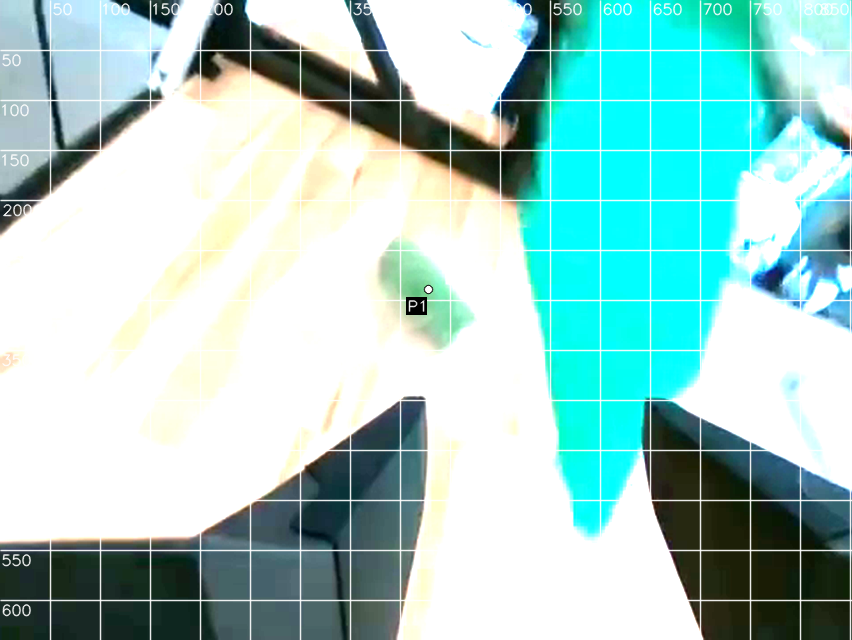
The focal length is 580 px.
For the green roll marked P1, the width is 50 millimeters.
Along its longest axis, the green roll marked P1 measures 103 millimeters.
